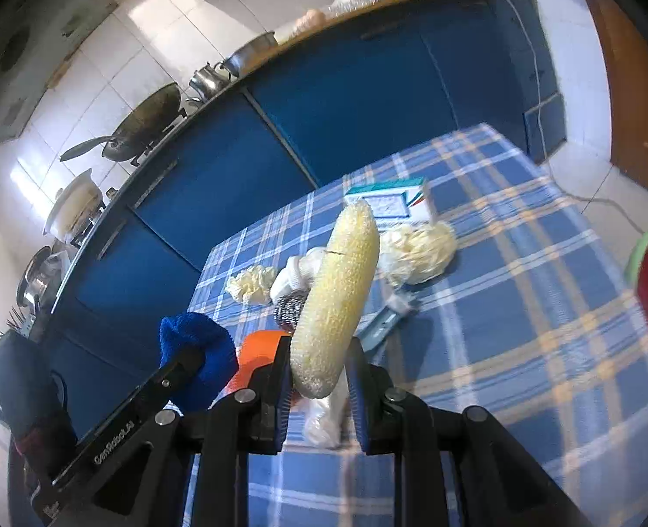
Which has more distance from the camera: pixel (319,463) or pixel (344,132)?

pixel (344,132)

Please tell me the depth of pixel (499,411) as seen from the camera.

12 centimeters

Depth-wise, pixel (428,322) or pixel (389,131): which comes first?

pixel (428,322)

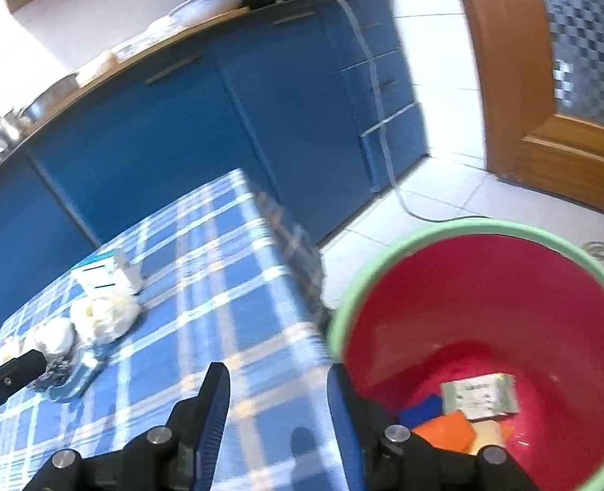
Which has more distance from the camera: pixel (184,431) or pixel (231,179)?

pixel (231,179)

Please tell me the depth of pixel (175,369) as seen from the camera.

22 centimeters

Depth-wise, pixel (481,440) or pixel (383,213): which comes first?

pixel (481,440)

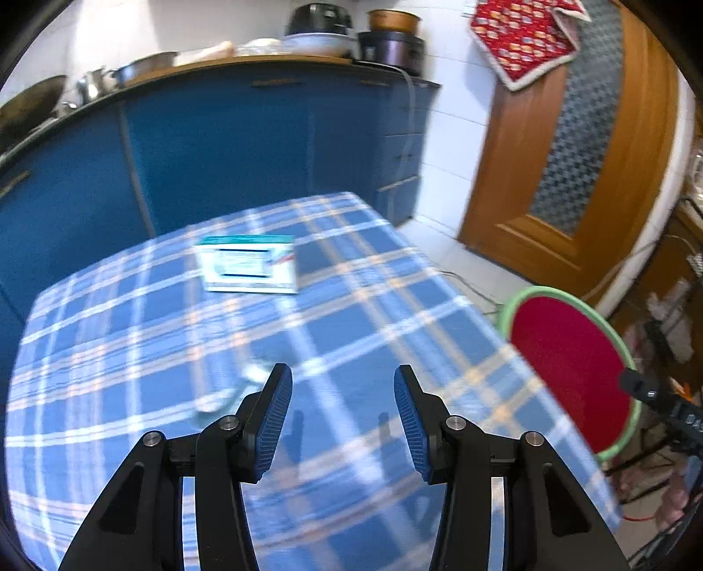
Which has more distance from the camera: pixel (203,337) or pixel (569,238)?

pixel (569,238)

Please tell me the depth of pixel (321,382) as seen from the camera.

18 centimeters

Depth-wise, pixel (226,204) or pixel (523,189): which comes first?

pixel (226,204)

